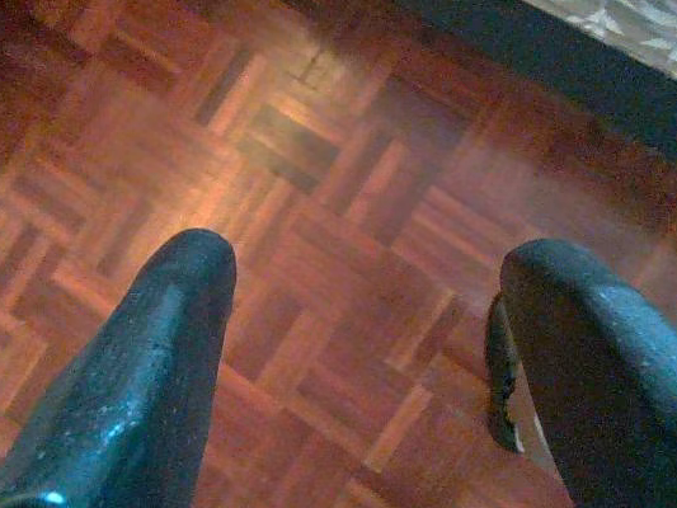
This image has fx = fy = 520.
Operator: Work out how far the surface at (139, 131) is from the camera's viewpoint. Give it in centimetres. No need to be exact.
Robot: The surface at (139, 131) lies at roughly 70 centimetres from the camera.
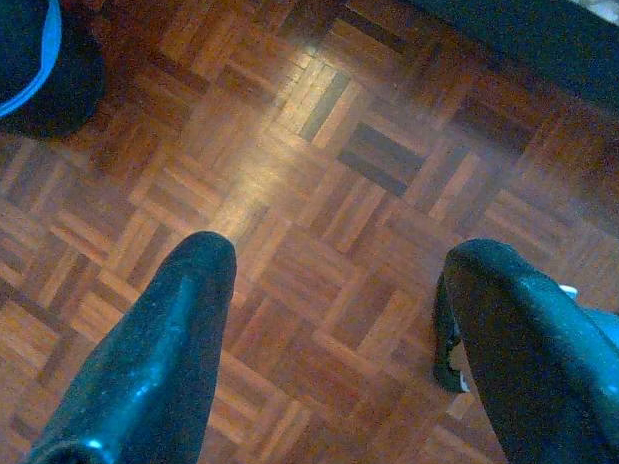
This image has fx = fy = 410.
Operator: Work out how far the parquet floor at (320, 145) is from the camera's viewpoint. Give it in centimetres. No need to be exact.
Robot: The parquet floor at (320, 145) lies at roughly 66 centimetres from the camera.
